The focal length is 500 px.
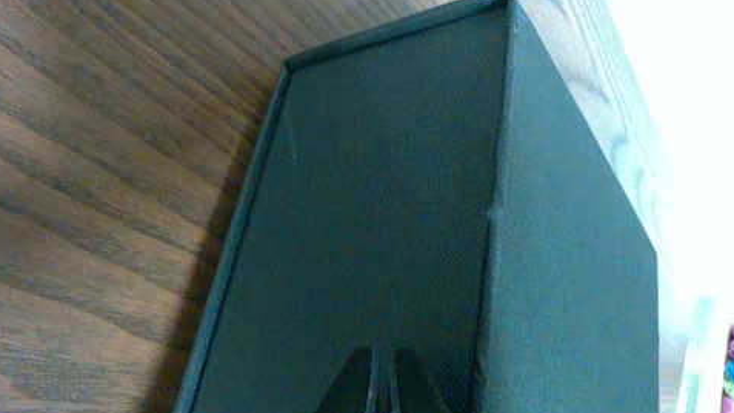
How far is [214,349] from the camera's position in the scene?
5.38 inches

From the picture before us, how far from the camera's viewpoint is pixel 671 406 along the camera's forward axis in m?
0.784

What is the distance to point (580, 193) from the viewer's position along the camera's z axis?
15.5 centimetres

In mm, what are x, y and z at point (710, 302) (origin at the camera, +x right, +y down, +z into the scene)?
(735, 206, 1043)

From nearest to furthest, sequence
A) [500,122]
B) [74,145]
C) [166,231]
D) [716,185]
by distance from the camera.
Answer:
[500,122] < [74,145] < [166,231] < [716,185]

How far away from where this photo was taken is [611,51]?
0.424 meters

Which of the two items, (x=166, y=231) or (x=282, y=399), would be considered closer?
(x=282, y=399)

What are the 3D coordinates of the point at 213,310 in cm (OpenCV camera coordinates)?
(-4.4, 3.0, 14.6)

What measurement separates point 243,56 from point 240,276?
0.237ft

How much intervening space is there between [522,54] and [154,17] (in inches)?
3.98

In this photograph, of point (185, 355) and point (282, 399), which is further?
point (185, 355)

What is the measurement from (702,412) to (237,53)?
4.137 ft

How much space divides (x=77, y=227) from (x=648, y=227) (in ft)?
1.951

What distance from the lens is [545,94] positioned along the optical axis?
0.132 meters

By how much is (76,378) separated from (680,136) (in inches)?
24.70

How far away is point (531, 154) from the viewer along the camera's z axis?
0.391ft

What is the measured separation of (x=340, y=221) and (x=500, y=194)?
40mm

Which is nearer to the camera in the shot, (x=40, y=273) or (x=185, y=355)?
(x=40, y=273)

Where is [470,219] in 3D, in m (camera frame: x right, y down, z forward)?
(0.021, 0.003, 0.103)

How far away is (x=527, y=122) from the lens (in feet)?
0.386

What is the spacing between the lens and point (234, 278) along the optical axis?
0.469 ft

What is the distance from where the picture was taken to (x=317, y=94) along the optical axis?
148mm

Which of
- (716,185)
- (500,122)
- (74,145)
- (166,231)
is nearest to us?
(500,122)
